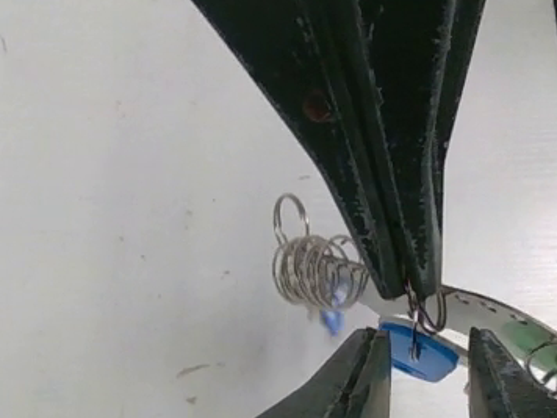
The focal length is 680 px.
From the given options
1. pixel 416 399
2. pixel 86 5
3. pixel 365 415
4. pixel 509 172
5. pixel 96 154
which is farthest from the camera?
pixel 86 5

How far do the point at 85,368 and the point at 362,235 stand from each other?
0.972ft

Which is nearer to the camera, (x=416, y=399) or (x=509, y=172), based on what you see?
(x=416, y=399)

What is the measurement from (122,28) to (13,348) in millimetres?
201

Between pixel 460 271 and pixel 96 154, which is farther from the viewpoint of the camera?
pixel 96 154

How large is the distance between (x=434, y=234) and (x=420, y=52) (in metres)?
0.045

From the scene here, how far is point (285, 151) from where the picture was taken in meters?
0.423

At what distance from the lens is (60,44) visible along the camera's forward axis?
461 mm

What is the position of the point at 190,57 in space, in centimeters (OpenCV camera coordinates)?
(-5.1, -9.3, 45.0)

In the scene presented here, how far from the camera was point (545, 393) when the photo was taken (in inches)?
3.82

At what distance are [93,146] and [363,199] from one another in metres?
0.334

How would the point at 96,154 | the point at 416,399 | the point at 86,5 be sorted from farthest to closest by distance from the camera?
1. the point at 86,5
2. the point at 96,154
3. the point at 416,399

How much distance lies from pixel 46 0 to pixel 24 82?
0.057m

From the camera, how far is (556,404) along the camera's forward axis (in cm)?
9.3

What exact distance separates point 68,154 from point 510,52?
278 mm

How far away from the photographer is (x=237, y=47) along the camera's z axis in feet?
0.361

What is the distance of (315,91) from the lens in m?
0.113

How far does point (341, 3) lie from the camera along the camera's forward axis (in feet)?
0.335

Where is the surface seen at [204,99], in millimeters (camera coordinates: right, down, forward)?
(-42, -66, 440)

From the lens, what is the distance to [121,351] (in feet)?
1.295

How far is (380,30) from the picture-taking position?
0.338ft

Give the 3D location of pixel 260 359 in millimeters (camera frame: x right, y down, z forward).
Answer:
(-9, 83, 384)

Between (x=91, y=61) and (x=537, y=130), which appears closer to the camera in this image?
(x=537, y=130)
